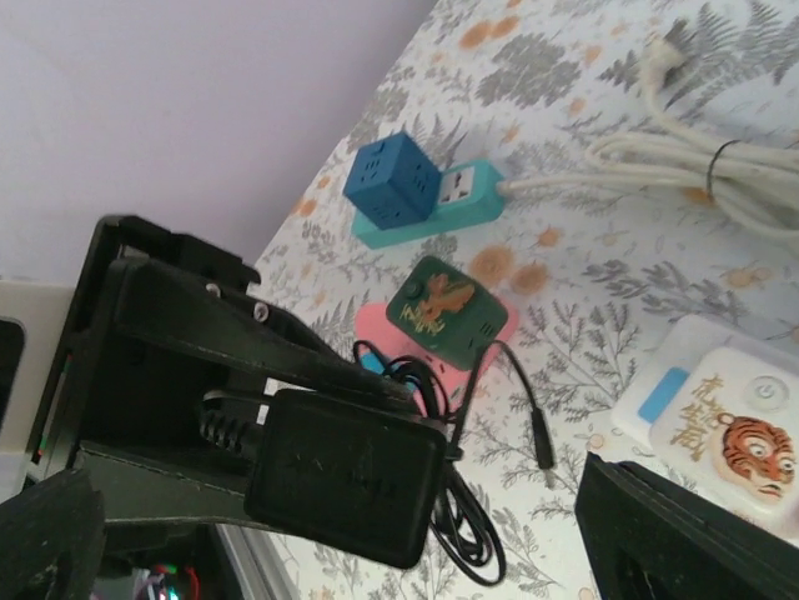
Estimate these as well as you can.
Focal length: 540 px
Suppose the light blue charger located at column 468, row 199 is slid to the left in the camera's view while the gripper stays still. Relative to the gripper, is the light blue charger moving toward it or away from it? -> toward it
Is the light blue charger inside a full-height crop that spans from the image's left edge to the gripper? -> no
